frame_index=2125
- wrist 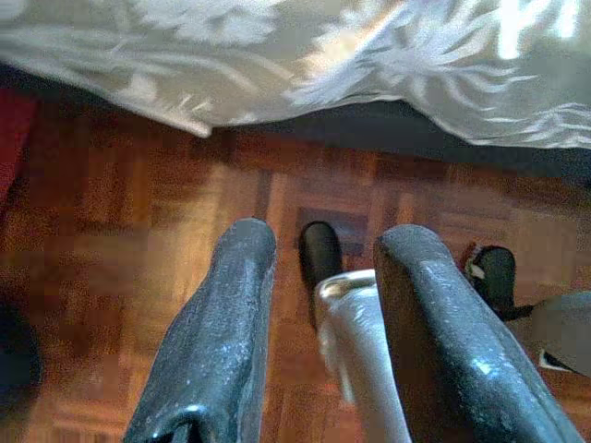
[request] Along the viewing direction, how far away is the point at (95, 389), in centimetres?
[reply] The point at (95, 389) has a depth from the camera of 67.9cm.
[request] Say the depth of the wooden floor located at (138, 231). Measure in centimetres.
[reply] The wooden floor located at (138, 231) lies at roughly 67.2cm from the camera.
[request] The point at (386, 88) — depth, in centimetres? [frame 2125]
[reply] In camera coordinates, the point at (386, 88) has a depth of 32.1cm.
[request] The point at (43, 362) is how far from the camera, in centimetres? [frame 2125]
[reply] Relative to the camera, the point at (43, 362) sits at a depth of 67.6cm.
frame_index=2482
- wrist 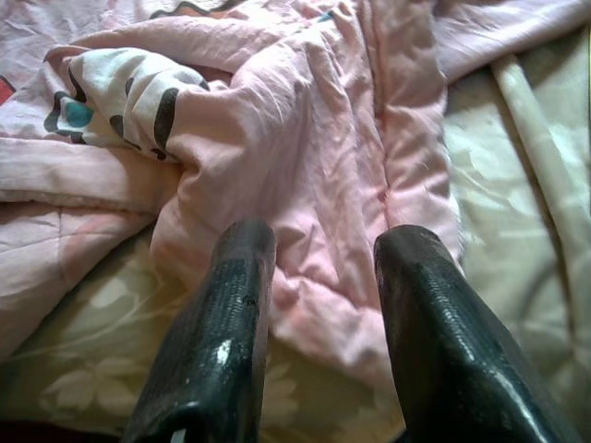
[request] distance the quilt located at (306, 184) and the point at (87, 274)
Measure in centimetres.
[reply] The segment joining the quilt located at (306, 184) and the point at (87, 274) has a length of 17.8cm.
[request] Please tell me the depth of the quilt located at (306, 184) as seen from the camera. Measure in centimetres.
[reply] The range from the camera to the quilt located at (306, 184) is 26.3cm.
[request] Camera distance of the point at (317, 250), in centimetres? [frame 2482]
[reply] The distance from the camera to the point at (317, 250) is 25.1cm.
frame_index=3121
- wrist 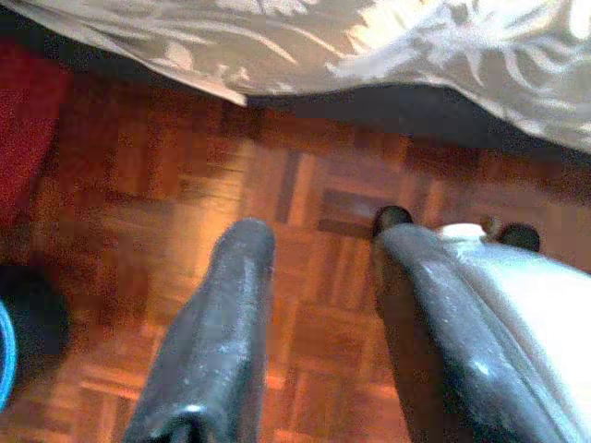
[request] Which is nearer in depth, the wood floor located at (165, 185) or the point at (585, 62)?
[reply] Between the wood floor located at (165, 185) and the point at (585, 62), the one that comes first in depth is the point at (585, 62).
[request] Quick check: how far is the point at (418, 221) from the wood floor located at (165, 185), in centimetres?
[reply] The direct distance between the point at (418, 221) and the wood floor located at (165, 185) works out to 44.7cm.
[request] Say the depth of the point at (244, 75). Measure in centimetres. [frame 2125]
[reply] Along the camera's viewing axis, the point at (244, 75) is 30.1cm out.
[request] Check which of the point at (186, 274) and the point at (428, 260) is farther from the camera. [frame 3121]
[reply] Between the point at (428, 260) and the point at (186, 274), the one that lies farther from the camera is the point at (186, 274).
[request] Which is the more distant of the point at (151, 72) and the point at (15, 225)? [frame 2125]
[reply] Given the point at (151, 72) and the point at (15, 225), the farther one from the lens is the point at (15, 225).
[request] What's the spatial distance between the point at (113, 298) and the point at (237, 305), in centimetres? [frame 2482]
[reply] From the point at (113, 298) to the point at (237, 305) it is 24.9cm.
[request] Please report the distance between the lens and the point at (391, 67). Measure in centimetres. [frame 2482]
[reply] The depth of the point at (391, 67) is 28.0cm.
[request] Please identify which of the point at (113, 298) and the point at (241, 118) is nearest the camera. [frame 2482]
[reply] Looking at the point at (113, 298) and the point at (241, 118), what sits nearer the lens is the point at (241, 118).
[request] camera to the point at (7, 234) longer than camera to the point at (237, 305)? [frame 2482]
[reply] yes
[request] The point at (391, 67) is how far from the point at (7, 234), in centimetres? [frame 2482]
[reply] Straight-line distance, the point at (7, 234) to the point at (391, 67): 30.9cm.
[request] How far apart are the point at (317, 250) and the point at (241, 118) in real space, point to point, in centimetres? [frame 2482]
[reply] The point at (317, 250) and the point at (241, 118) are 10.0cm apart.
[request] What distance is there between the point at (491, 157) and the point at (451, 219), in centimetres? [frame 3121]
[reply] The actual distance between the point at (491, 157) and the point at (451, 219) is close to 12.4cm.
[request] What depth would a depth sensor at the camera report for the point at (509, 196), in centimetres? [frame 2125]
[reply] The distance between the lens and the point at (509, 196) is 66.8cm.
